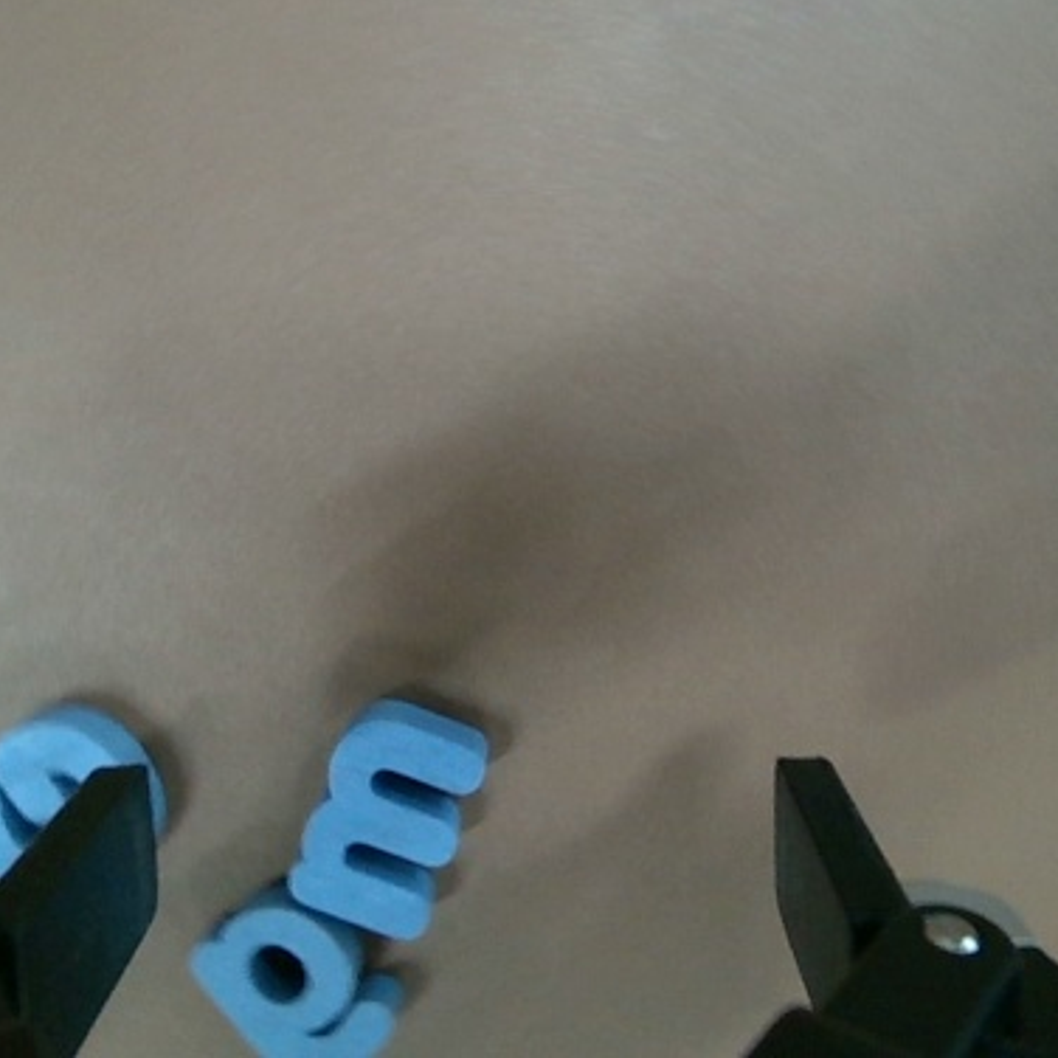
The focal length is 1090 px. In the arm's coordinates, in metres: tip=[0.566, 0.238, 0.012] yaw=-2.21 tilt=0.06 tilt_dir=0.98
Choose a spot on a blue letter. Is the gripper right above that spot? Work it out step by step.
Blue letter: pixel (384, 820)
Where the gripper would land: (472, 747)
Offset right in the image: about -0.015 m
Offset up in the image: about -0.013 m
Image right, in the arm's axes = (cos(yaw), sin(yaw)) = (cos(-2.21), sin(-2.21)) = (-0.597, -0.803)
Image up, in the arm's axes = (-sin(yaw), cos(yaw)) = (0.803, -0.597)
Move = offset right * image right + offset up * image up = -0.015 * (-0.597, -0.803) + (-0.013) * (0.803, -0.597) = (-0.001, 0.020) m
Target = tip + move = (0.566, 0.238) + (-0.001, 0.020) = (0.565, 0.258) m
Distance to move = sqrt((-0.001)^2 + 0.020^2) = 0.02002 m
Lined up (within 0.02 m)? 0.02002 >= 0.02, so no
